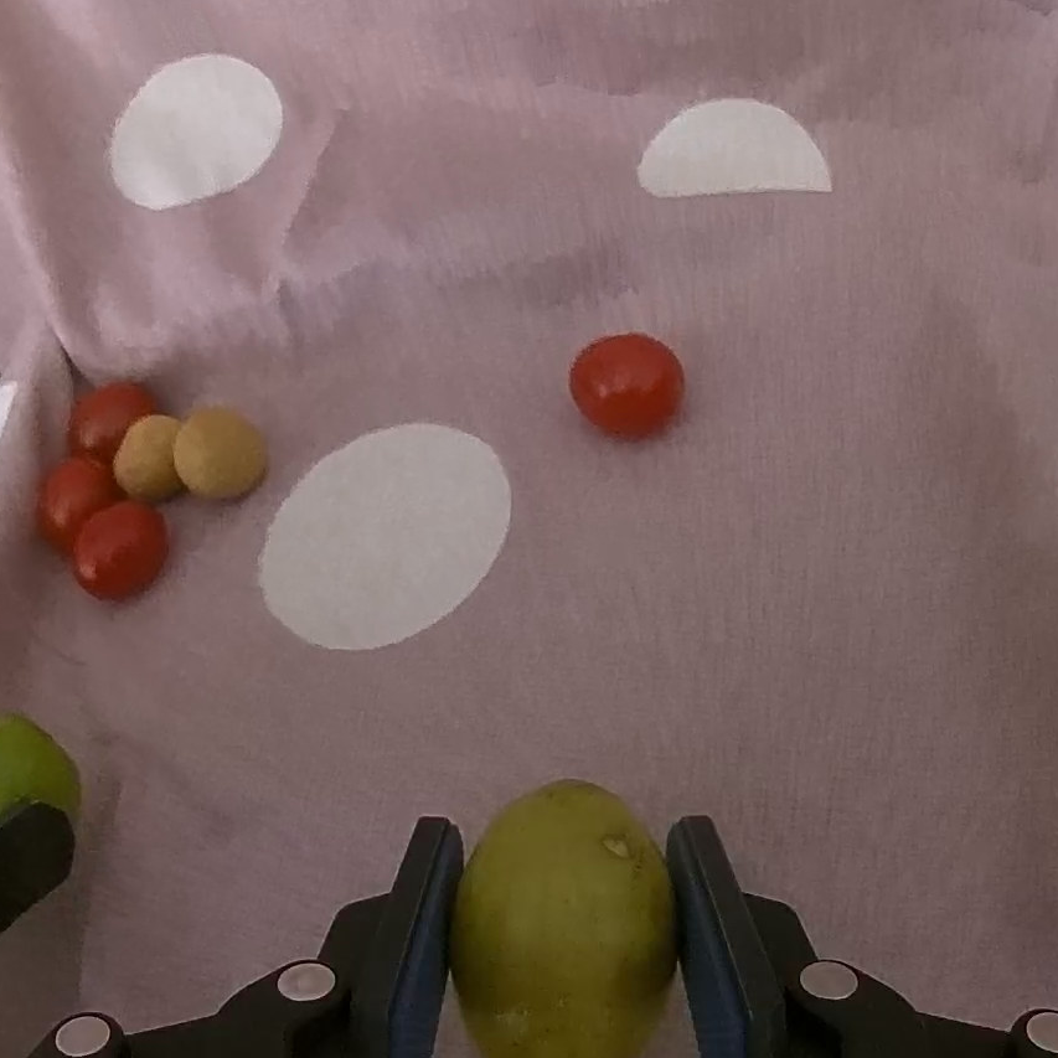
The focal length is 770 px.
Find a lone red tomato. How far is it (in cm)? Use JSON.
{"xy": [625, 383], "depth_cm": 17.7}
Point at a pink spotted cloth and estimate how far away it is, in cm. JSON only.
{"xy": [693, 598], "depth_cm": 16.6}
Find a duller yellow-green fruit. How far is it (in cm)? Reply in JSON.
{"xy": [566, 933], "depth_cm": 9.4}
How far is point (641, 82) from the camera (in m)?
0.22
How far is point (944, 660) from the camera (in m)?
0.14
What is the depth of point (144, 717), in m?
0.18
